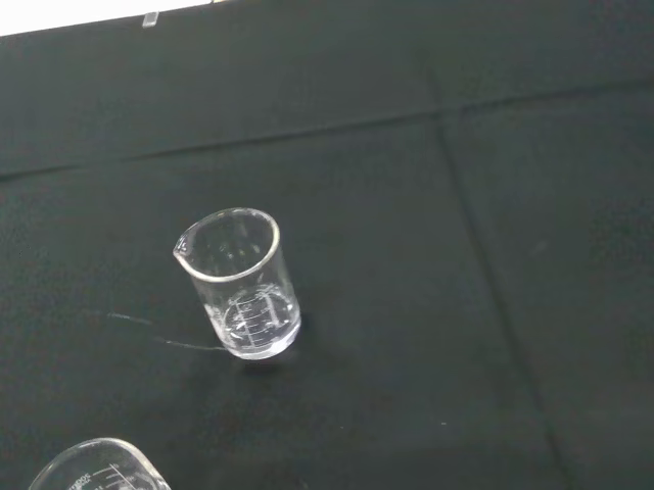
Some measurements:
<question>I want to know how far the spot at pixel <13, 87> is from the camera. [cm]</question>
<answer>79 centimetres</answer>
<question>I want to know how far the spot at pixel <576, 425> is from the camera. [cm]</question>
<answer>40 centimetres</answer>
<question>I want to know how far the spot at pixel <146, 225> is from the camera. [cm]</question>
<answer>58 centimetres</answer>
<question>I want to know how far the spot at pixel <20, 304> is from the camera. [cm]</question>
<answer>54 centimetres</answer>
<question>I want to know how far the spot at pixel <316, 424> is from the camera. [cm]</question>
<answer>42 centimetres</answer>
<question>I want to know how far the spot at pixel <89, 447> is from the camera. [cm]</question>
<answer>33 centimetres</answer>
